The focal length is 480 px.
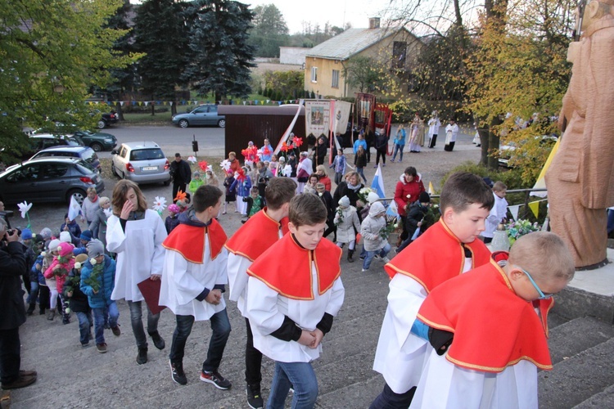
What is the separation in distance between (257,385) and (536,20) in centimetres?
1180

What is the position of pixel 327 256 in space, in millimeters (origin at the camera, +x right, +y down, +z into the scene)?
(155, 402, 3697)

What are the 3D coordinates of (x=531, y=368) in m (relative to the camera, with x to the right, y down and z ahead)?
(1.32, 0.97, 2.82)

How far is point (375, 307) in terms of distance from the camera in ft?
21.8

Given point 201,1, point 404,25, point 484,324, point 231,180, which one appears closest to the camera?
point 484,324

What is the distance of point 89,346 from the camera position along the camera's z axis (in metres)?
6.27

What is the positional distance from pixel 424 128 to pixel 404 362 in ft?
77.1

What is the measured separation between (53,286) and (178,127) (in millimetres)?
26607

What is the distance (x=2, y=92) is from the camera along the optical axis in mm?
12359

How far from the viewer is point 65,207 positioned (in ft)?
51.2

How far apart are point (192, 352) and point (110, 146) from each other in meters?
21.5

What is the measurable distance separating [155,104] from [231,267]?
3392cm

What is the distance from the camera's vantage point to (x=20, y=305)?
16.5 feet

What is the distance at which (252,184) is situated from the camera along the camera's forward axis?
13406 millimetres

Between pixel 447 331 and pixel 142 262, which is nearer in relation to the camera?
pixel 447 331

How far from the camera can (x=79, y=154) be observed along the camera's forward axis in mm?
17516

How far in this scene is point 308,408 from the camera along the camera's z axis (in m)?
3.50

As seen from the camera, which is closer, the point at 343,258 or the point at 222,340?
the point at 222,340

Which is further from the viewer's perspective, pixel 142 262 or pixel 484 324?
pixel 142 262

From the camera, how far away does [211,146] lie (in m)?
25.9

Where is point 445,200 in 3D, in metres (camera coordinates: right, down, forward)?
(0.94, -0.03, 3.25)

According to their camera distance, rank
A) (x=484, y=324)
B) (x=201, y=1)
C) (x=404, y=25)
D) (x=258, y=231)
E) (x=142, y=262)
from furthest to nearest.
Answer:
(x=201, y=1)
(x=404, y=25)
(x=142, y=262)
(x=258, y=231)
(x=484, y=324)

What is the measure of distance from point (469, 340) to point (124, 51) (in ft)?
116
